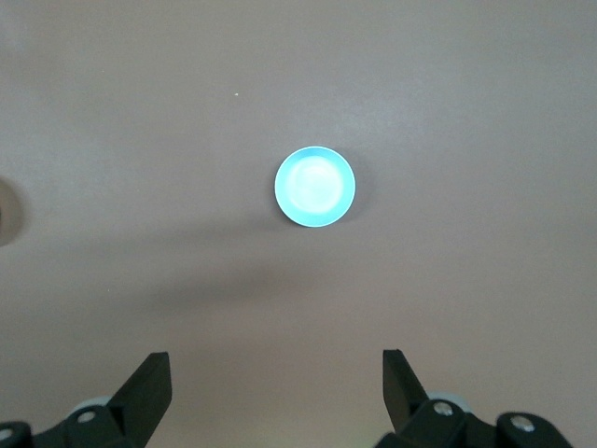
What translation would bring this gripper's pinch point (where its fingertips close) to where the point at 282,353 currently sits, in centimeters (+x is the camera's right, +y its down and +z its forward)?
(-2.2, 16.3, 46.3)

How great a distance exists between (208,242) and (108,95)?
0.277 m

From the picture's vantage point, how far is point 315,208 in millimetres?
580

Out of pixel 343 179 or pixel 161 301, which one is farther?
pixel 161 301

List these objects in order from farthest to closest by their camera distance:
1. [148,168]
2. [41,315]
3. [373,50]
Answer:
[41,315], [148,168], [373,50]

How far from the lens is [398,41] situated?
54.0cm

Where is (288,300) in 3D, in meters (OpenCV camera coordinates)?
(-0.021, 0.126, 0.611)

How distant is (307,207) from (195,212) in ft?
0.600

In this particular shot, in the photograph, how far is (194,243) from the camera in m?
0.598

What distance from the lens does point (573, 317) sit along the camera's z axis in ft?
1.993

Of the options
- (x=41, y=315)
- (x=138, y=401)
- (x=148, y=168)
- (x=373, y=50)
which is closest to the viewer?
(x=138, y=401)

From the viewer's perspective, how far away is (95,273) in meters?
0.610

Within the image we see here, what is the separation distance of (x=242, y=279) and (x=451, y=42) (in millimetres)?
494

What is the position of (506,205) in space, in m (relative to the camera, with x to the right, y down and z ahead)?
(0.332, -0.032, 0.578)

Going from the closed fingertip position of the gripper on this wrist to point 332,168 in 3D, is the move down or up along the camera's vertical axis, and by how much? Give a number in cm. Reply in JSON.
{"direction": "up", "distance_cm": 14.9}

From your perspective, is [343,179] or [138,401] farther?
[343,179]

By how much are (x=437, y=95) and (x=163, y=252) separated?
504mm

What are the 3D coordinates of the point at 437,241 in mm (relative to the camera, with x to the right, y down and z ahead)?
(223, 26, 590)

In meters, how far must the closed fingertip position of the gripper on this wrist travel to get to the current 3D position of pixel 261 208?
0.435

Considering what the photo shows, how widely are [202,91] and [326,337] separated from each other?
45.0 cm

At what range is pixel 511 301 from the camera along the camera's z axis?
60.5 cm

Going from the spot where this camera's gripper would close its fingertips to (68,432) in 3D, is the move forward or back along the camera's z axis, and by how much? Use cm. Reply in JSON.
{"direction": "back", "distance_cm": 6.6}

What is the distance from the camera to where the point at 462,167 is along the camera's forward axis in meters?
0.569

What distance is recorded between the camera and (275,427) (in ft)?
2.141

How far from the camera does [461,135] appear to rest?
561 millimetres

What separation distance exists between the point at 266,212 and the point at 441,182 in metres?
0.285

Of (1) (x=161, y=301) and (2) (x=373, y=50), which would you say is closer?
(2) (x=373, y=50)
